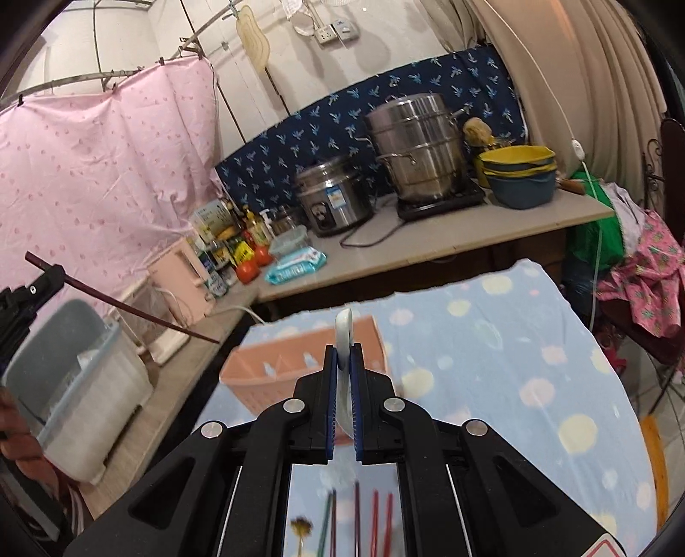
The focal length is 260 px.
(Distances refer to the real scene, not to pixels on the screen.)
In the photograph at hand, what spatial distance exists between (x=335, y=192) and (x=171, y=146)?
0.803 metres

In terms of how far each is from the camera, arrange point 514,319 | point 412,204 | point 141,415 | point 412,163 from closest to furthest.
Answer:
1. point 514,319
2. point 141,415
3. point 412,163
4. point 412,204

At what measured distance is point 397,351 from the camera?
0.413 metres

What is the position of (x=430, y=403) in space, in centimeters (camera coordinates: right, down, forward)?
(11.2, 15.0, 30.8)

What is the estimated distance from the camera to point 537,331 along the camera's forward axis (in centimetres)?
31.7

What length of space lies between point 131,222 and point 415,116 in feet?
3.299

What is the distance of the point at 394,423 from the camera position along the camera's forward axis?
0.210ft

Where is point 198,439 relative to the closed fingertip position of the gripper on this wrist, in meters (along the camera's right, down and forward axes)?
(-0.038, 0.001, -0.078)

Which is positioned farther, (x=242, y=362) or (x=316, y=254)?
(x=316, y=254)

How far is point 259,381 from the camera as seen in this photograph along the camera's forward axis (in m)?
0.250

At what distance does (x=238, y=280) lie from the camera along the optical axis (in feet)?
3.296

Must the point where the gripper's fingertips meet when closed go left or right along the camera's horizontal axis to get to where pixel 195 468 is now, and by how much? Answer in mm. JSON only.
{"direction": "left", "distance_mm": 35}

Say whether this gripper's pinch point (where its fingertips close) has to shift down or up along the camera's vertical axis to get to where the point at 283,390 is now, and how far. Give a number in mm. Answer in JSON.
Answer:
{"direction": "down", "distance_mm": 70}

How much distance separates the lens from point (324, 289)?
2.415 feet

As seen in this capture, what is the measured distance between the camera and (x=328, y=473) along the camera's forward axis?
0.272m

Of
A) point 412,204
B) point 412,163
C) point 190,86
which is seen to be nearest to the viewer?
point 412,163

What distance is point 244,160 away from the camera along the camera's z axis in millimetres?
1137

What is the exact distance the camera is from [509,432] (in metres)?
0.225

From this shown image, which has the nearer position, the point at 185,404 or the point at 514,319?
the point at 514,319

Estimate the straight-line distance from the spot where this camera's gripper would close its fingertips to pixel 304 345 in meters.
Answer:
0.184

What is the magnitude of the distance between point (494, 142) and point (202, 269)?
41.05 inches

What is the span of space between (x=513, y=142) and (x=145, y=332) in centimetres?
142.8

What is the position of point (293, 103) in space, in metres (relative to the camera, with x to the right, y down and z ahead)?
(-0.245, -0.878, 1.030)

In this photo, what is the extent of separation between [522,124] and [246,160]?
1235 millimetres

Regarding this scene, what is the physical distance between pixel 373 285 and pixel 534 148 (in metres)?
0.660

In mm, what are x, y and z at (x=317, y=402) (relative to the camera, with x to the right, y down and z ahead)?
(-8, 34, 74)

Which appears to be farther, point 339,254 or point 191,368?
point 339,254
